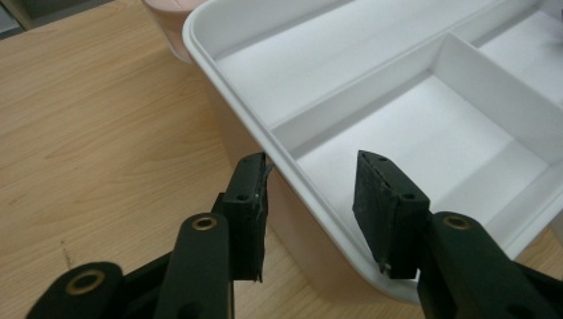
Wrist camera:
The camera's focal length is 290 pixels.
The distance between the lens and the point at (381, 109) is 18 cm.
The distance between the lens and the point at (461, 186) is 16 cm.
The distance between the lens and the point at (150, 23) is 33 cm.
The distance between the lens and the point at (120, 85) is 29 cm.
